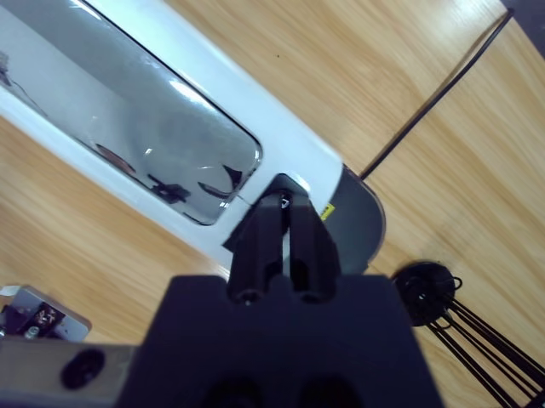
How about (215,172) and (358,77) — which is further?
(358,77)

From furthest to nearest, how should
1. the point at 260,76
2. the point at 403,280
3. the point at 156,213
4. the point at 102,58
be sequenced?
the point at 403,280 > the point at 260,76 > the point at 156,213 > the point at 102,58

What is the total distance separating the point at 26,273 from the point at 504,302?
2.416 ft

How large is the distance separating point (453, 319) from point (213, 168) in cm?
47.8

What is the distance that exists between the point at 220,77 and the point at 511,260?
0.507 meters

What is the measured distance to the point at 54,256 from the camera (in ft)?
1.109

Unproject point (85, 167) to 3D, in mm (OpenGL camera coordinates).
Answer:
(-93, 24, -121)

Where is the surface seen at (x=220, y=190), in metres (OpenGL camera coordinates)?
(-0.028, 0.012, -0.117)

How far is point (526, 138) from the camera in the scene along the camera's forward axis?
1.150 feet

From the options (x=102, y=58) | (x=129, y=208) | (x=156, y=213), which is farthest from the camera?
(x=129, y=208)

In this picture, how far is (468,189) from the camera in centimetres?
36.3

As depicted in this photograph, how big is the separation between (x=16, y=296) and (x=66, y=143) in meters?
0.378

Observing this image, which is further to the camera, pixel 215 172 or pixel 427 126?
pixel 427 126

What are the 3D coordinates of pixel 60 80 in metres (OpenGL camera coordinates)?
(-0.090, 0.056, -0.102)

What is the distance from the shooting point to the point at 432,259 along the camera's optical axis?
386 millimetres

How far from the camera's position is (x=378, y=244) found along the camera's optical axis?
0.188m

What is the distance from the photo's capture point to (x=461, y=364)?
0.444 metres

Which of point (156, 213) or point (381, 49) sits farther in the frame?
point (381, 49)

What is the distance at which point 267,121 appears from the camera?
120 mm

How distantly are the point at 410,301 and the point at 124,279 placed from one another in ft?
1.390

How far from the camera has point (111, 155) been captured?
113 mm

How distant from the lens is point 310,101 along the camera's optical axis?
12.53 inches

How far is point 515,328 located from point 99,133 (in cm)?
63.9
